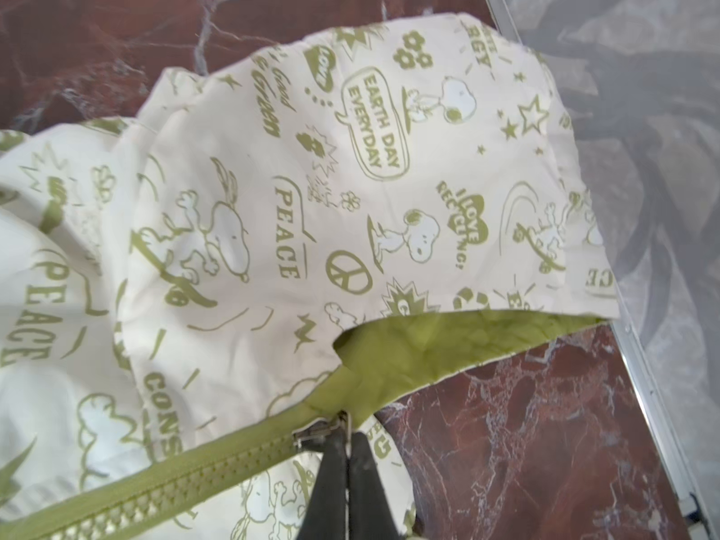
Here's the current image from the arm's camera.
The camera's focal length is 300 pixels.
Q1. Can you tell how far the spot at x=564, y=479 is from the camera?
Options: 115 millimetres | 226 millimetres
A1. 226 millimetres

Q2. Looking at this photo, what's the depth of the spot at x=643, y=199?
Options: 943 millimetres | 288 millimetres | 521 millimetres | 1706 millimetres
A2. 288 millimetres

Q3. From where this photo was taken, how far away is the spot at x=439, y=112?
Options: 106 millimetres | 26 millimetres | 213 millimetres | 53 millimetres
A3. 213 millimetres

